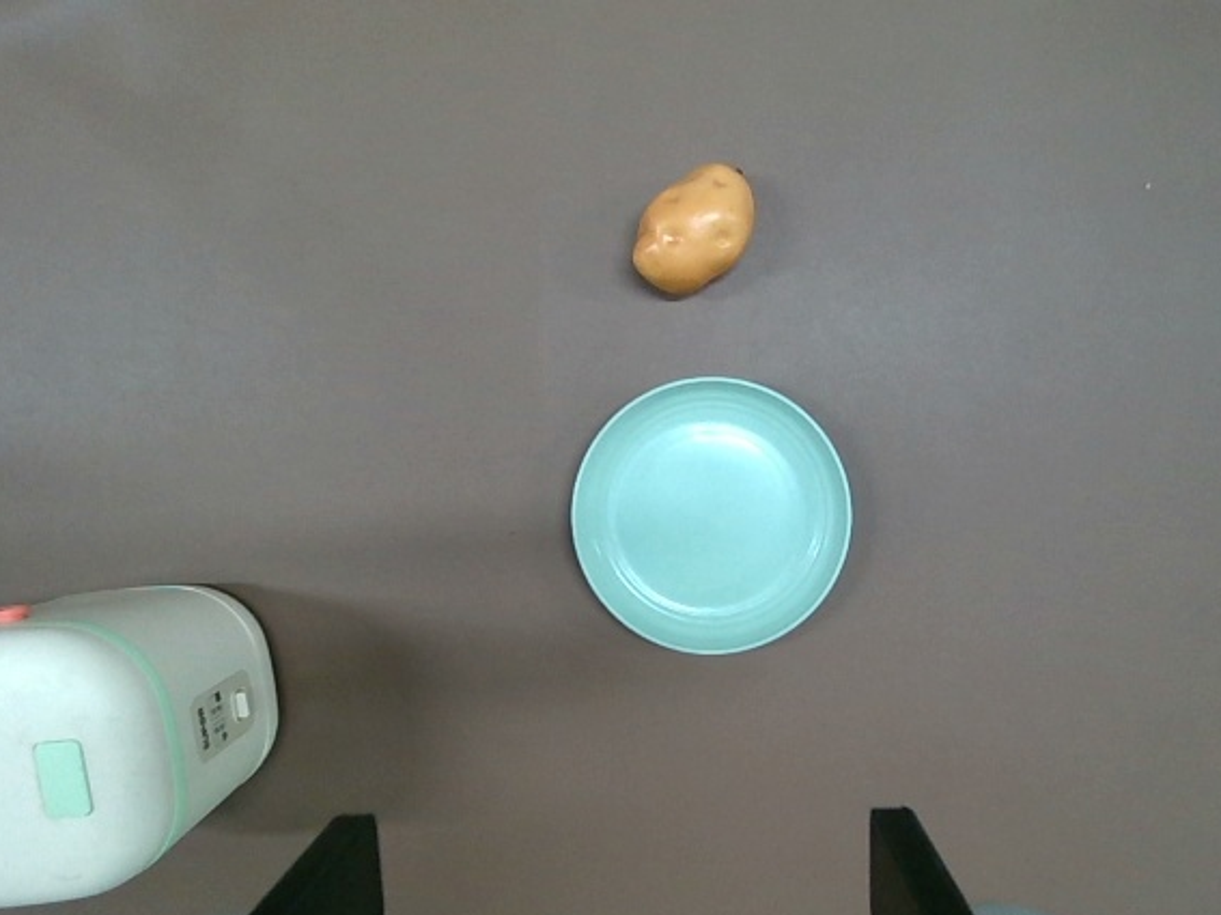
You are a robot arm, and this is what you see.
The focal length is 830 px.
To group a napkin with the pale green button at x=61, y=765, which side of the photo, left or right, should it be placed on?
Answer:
Left
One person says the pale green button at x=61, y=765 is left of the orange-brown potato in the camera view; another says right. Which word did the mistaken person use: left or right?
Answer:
Right
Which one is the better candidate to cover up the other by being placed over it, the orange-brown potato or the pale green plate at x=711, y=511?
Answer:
The pale green plate
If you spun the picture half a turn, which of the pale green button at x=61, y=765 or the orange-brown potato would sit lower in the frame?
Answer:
The orange-brown potato
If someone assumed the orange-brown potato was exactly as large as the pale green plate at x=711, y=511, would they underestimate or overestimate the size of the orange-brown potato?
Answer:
Overestimate
